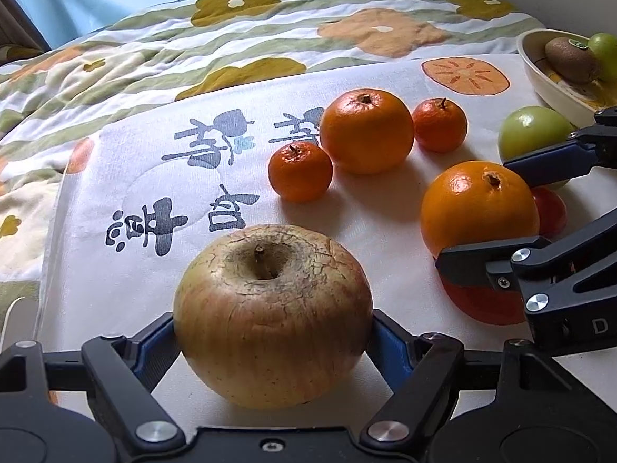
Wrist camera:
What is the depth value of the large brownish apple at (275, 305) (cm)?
11.3
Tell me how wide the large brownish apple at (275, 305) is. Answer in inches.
2.5
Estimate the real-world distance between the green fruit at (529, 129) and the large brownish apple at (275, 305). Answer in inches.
7.3
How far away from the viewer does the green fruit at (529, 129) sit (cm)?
18.8
